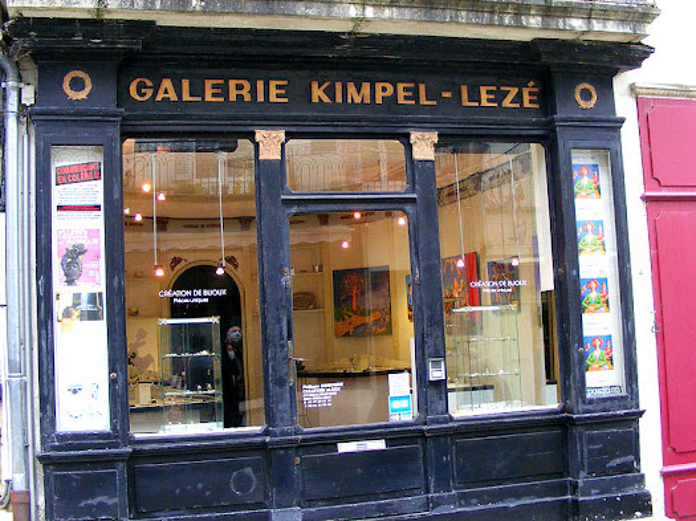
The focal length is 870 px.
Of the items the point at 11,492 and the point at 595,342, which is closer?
the point at 11,492

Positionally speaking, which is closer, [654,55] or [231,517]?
[231,517]

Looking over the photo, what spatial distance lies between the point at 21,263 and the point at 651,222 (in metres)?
5.29

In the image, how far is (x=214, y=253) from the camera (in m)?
6.86

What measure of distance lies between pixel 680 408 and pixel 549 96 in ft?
9.72

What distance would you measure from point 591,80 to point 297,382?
12.0 ft

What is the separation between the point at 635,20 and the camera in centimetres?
739

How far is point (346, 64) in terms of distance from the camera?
23.4 feet

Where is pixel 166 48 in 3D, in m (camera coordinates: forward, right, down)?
(6.69, -1.40, -1.64)

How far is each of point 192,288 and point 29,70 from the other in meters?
2.05

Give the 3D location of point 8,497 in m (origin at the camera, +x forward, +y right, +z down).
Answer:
(6.24, -2.44, 1.71)

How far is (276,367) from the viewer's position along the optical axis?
6.82 meters

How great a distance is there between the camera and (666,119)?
7.88m

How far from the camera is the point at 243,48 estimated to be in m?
6.82

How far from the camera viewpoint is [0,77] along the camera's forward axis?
6.45 meters

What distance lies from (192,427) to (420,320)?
2.03 metres

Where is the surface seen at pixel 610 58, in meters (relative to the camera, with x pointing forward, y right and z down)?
(7.61, 2.28, -1.75)

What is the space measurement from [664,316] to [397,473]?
109 inches

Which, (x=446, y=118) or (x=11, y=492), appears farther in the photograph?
(x=446, y=118)

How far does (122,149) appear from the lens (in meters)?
6.73

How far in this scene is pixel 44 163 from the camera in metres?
6.40
